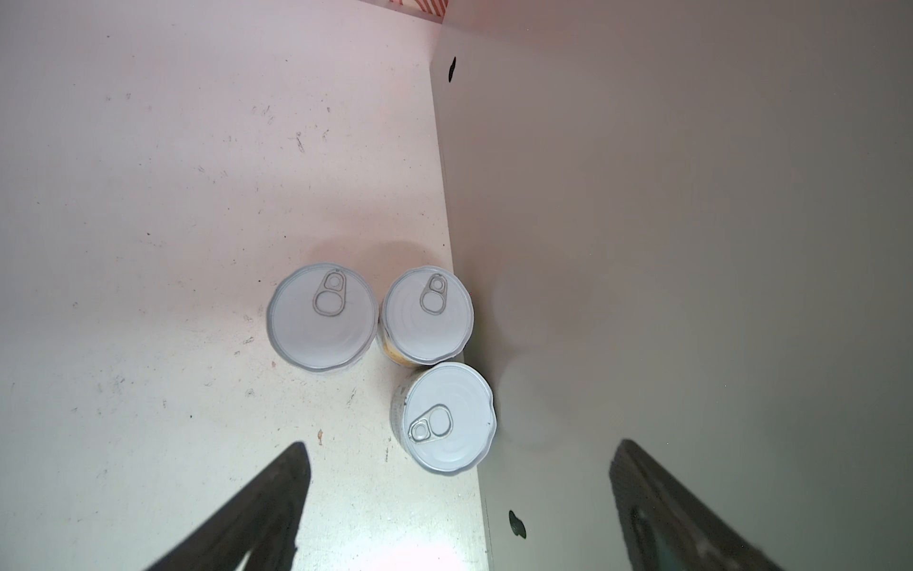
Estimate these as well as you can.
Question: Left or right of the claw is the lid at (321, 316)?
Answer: left

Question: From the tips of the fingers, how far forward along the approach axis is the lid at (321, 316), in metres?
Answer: 0.132

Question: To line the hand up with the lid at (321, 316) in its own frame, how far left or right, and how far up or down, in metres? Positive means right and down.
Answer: -0.095, 0.035

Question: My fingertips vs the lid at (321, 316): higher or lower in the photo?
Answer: lower

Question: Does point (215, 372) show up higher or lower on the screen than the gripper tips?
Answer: higher

